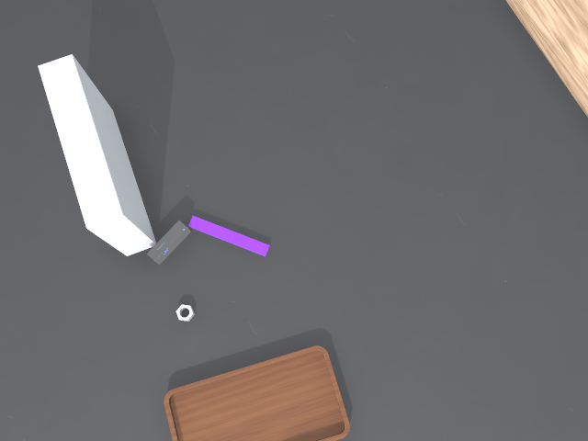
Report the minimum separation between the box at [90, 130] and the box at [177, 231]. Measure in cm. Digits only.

0.6

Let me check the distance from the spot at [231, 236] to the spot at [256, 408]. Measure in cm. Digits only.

21.6

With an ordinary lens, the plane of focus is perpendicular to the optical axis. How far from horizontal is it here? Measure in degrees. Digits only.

15

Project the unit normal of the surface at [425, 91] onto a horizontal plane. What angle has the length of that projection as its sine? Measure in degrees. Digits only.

0

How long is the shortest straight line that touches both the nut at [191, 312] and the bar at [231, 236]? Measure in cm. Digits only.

9.4

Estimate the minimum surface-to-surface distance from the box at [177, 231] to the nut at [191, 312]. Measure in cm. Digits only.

6.2

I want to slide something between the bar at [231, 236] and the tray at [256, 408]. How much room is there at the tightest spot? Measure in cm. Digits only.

12.8

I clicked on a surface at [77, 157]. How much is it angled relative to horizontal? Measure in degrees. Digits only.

0

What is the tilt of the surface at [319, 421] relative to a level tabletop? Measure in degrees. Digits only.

0

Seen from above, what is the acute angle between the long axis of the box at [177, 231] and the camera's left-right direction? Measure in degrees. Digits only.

48

